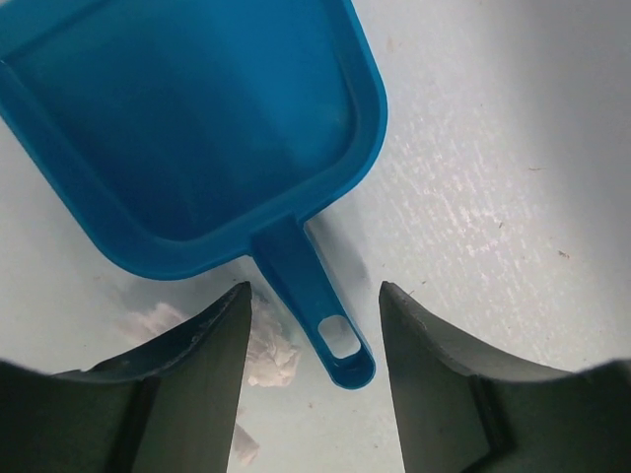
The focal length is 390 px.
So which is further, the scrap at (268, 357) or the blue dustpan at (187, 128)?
The scrap.

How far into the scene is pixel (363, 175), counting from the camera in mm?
Pixel (363, 175) sits about 132 mm away.

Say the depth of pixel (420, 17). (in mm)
About 140 mm.

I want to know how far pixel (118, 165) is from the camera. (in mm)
That's 146 mm.

